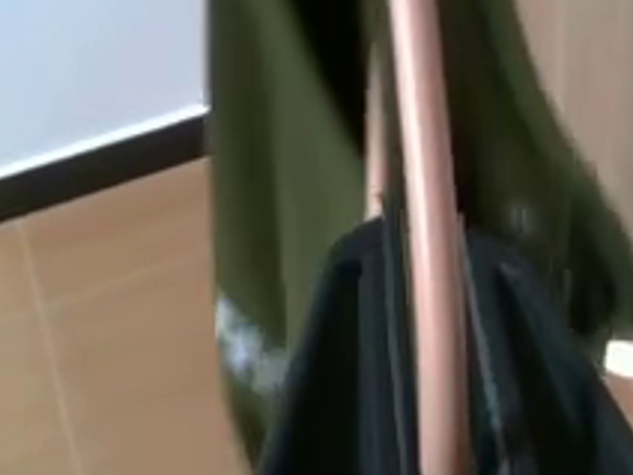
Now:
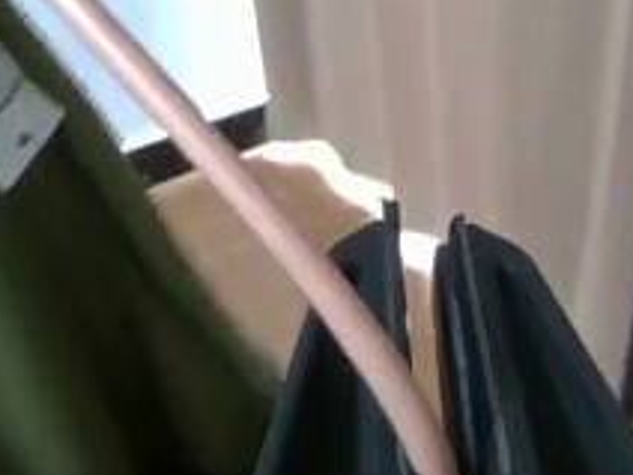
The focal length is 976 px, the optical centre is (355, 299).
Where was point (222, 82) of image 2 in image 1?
hidden
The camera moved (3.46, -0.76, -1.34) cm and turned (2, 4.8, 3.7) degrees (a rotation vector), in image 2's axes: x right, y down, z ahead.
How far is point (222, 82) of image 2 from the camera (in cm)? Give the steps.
Same point in image 1: hidden, so can't triangulate
Depth by eye ≈ 185.5 cm
